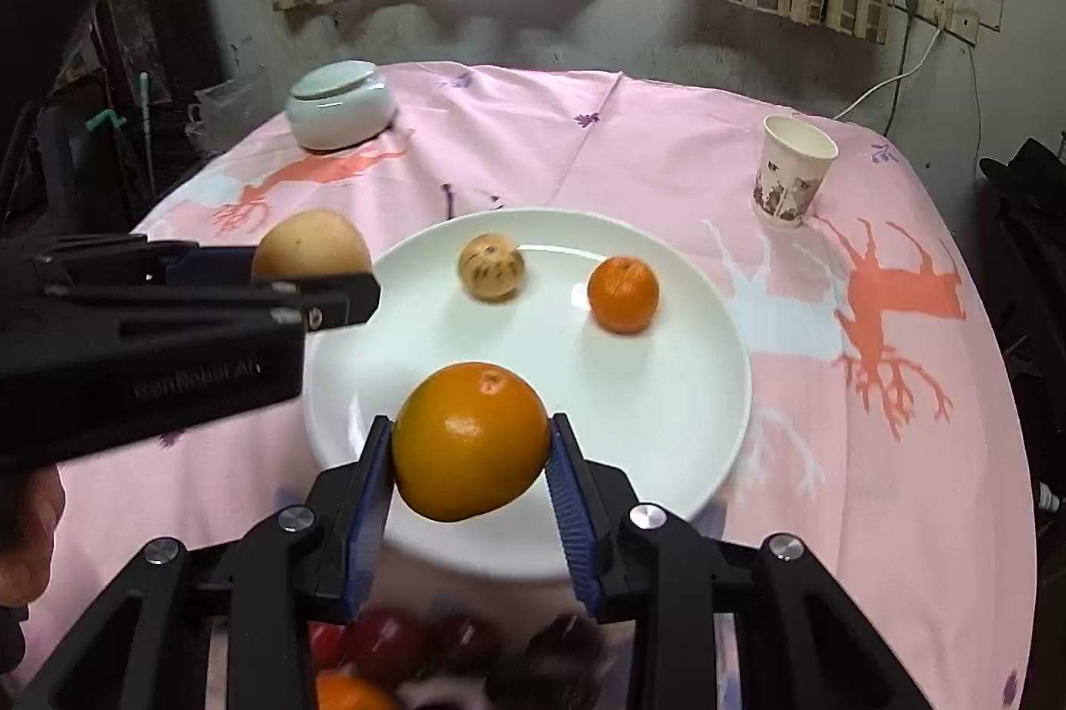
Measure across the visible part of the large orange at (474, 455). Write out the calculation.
Physical span ≈ 3.6 cm
Edge pixels: (445, 367), (493, 511)
Span in pixels = √((493 - 445)² + (511 - 367)²) = 152 px
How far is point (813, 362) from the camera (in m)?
0.252
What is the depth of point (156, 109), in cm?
133.4
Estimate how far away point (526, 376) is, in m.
0.281
